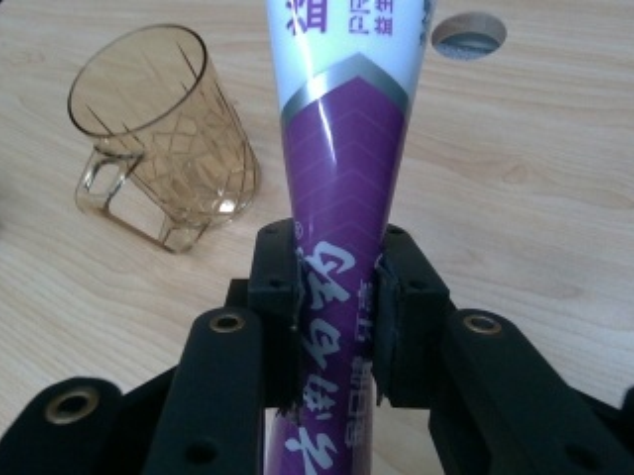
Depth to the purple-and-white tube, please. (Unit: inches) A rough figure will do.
3 inches
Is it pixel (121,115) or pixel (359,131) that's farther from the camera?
pixel (121,115)
